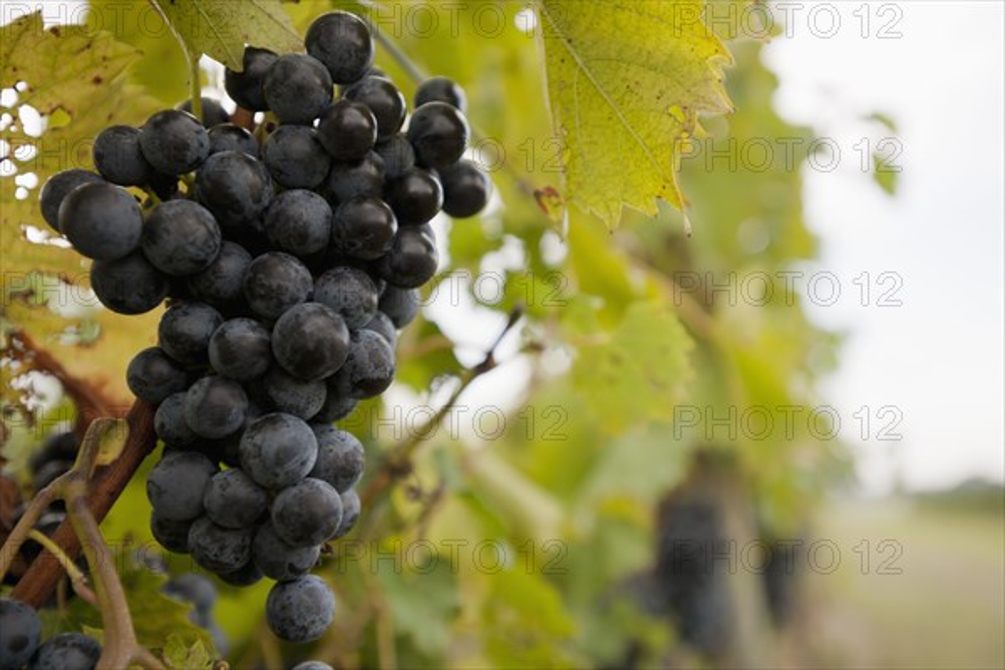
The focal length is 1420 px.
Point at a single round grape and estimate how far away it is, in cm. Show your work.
Position in the image: (101, 221)
Edges: (62, 201), (138, 240)
Apparent size = sqrt((138 - 62)**2 + (240 - 201)**2) = 85 px
Physical size ~ 1.5 cm
Depth = focal length * physical size / apparent size = 1420 * 1.5 / 85 = 25.1 cm
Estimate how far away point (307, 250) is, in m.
0.265
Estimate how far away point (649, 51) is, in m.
0.298
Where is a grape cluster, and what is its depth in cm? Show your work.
Position in the image: (272, 293)
Edges: (226, 580), (322, 17)
Apparent size = sqrt((322 - 226)**2 + (580 - 17)**2) = 571 px
Physical size ~ 10.6 cm
Depth = focal length * physical size / apparent size = 1420 * 10.6 / 571 = 26.4 cm
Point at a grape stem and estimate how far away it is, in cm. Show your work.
Position in the image: (97, 506)
Edges: (14, 597), (153, 407)
Apparent size = sqrt((153 - 14)**2 + (597 - 407)**2) = 235 px
Physical size ~ 4.3 cm
Depth = focal length * physical size / apparent size = 1420 * 4.3 / 235 = 26.0 cm
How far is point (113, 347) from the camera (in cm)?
31.8
